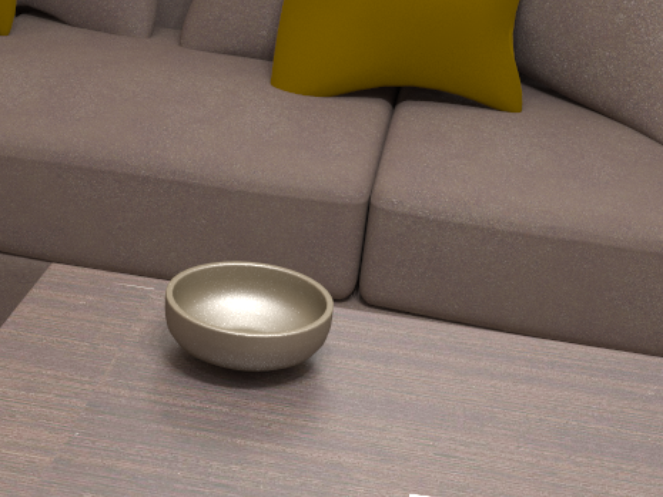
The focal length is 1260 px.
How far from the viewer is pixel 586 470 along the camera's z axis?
59.0 inches

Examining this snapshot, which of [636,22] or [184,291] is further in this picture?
[636,22]

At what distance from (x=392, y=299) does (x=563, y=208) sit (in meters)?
0.36

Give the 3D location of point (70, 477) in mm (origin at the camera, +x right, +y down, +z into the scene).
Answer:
(-285, 251, 1357)

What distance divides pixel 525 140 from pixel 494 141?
67 mm

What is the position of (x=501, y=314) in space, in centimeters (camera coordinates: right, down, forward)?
(32, 12, 238)

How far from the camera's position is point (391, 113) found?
2.87 m

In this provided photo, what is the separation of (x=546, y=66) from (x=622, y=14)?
23 cm

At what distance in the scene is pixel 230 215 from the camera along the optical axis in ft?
7.77

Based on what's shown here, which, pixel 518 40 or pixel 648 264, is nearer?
pixel 648 264

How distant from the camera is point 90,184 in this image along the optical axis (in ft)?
7.80

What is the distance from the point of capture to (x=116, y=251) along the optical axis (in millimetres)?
2426

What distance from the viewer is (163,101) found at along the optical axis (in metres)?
2.56

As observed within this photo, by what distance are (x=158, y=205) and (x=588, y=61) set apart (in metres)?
1.01

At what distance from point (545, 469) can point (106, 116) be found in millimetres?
1305

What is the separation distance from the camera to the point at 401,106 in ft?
9.32

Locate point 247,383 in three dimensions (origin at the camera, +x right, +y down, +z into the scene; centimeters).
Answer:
(-11, 17, 159)

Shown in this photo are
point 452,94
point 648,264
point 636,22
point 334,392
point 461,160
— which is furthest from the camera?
point 452,94

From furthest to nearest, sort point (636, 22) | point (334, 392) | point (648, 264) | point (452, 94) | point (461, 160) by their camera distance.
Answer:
point (452, 94), point (636, 22), point (461, 160), point (648, 264), point (334, 392)

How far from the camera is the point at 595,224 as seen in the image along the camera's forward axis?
2.31 metres

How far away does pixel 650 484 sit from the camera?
1.49 meters

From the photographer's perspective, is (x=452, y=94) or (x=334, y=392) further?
(x=452, y=94)

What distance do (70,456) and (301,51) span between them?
1.52 m
